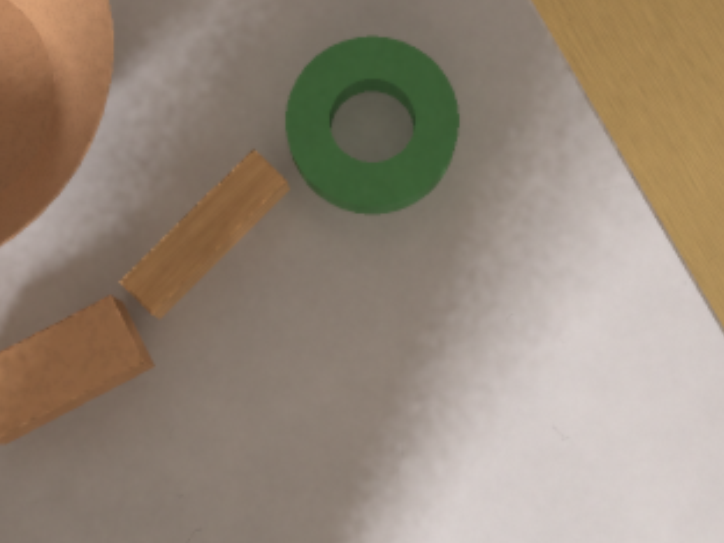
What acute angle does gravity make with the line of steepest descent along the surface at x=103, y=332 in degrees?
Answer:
90
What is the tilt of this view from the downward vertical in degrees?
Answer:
7
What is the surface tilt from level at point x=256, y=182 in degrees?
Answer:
0
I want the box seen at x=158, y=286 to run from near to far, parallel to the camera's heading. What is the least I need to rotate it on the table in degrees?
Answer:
48
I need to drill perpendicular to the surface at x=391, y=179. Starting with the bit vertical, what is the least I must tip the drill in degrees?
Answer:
0
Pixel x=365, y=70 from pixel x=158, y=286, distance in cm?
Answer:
11.1
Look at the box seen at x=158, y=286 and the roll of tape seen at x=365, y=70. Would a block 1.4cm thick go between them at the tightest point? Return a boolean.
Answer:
false
